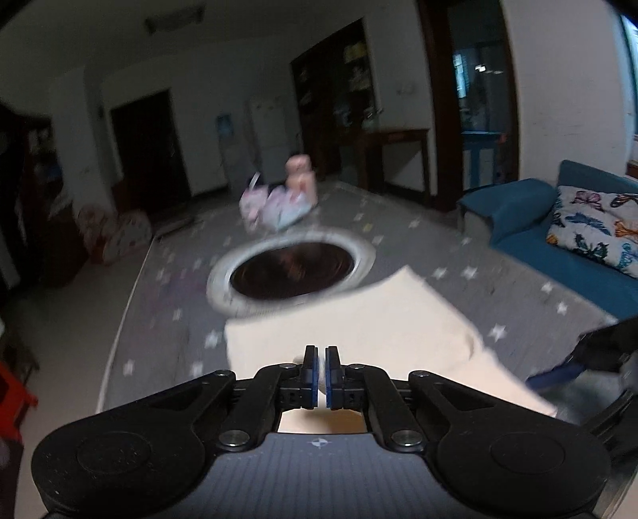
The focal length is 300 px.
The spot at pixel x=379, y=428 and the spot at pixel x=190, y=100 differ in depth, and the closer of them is the spot at pixel x=379, y=428.
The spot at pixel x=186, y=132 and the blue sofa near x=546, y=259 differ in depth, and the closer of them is the blue sofa near x=546, y=259.
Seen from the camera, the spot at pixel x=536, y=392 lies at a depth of 0.22 m.
